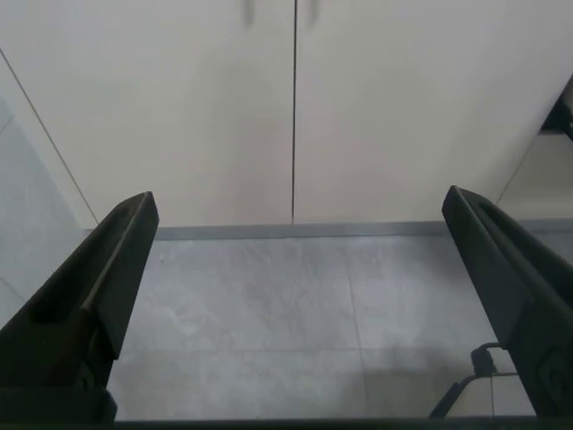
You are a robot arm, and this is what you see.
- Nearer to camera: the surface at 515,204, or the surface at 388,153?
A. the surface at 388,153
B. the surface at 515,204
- A. the surface at 388,153
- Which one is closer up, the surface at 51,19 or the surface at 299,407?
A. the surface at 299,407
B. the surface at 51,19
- B. the surface at 51,19
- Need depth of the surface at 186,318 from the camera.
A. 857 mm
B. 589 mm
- A. 857 mm
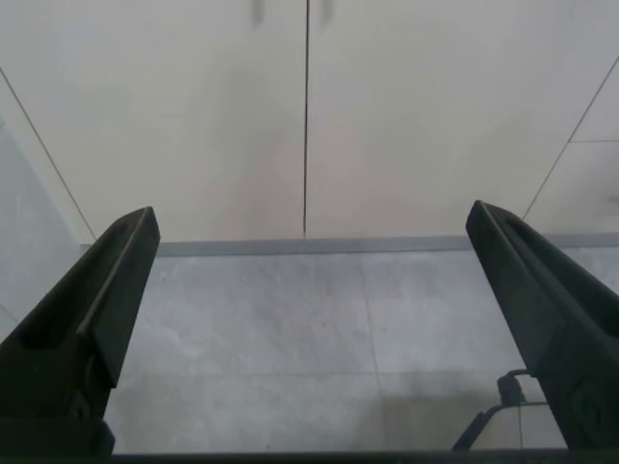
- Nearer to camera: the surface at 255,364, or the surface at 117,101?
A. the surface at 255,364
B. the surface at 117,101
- B. the surface at 117,101
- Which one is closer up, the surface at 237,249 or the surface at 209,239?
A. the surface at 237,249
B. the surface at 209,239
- B. the surface at 209,239
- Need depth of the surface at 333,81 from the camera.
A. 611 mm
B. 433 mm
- A. 611 mm
